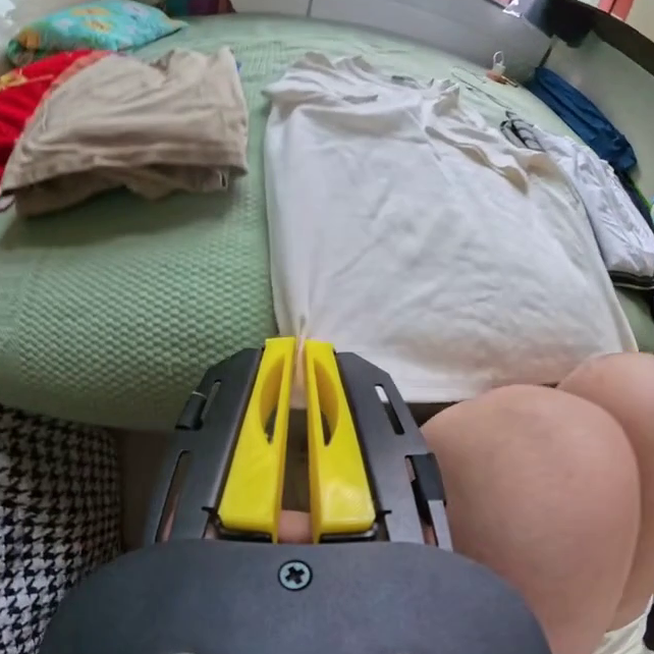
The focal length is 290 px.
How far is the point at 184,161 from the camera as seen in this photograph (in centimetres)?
25.0

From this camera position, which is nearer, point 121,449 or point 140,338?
point 140,338

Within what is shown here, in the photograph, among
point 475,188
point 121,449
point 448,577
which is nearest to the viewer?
point 448,577

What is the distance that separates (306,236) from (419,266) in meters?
0.130

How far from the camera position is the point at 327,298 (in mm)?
284

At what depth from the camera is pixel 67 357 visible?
0.207 m

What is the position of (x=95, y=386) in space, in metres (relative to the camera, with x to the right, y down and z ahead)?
(-0.226, 0.053, 0.218)

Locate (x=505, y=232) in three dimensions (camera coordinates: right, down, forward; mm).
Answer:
(261, -141, 366)

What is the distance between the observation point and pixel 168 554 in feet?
0.132

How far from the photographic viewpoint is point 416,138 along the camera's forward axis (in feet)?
1.370

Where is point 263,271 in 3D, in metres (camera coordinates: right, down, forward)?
(-0.061, -0.055, 0.271)

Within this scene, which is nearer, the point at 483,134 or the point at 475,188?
the point at 475,188

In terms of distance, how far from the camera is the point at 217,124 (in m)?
0.261

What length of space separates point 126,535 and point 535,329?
99.2 centimetres

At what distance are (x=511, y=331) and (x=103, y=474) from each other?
0.817 metres

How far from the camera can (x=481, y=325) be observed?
0.297 metres

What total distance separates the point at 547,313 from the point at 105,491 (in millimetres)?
906

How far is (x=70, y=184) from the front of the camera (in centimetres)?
22.1

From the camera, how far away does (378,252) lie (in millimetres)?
318

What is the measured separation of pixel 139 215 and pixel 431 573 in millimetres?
373

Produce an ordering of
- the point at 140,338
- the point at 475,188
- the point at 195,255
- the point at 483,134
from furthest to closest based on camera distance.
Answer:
1. the point at 483,134
2. the point at 475,188
3. the point at 195,255
4. the point at 140,338

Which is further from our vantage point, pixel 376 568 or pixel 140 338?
pixel 140 338

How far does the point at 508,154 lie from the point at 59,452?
3.453 feet
